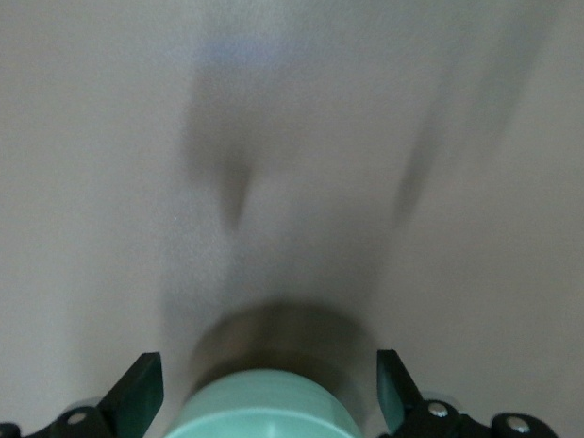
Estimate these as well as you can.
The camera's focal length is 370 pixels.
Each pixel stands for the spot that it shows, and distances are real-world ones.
point <133, 18> → point <72, 301> length - 15.8 cm
point <145, 282> camera range - 21.0 cm
spatial distance point <190, 372> to point <112, 183> - 12.7 cm
point <112, 183> distance to camera - 18.8 cm
range to point <13, 95> - 17.2 cm
point <345, 85>–point <145, 282> distance - 15.3 cm
camera depth of point <133, 18> - 16.1 cm
nearest to cam (point <345, 85>|point <190, 372>) - point <345, 85>
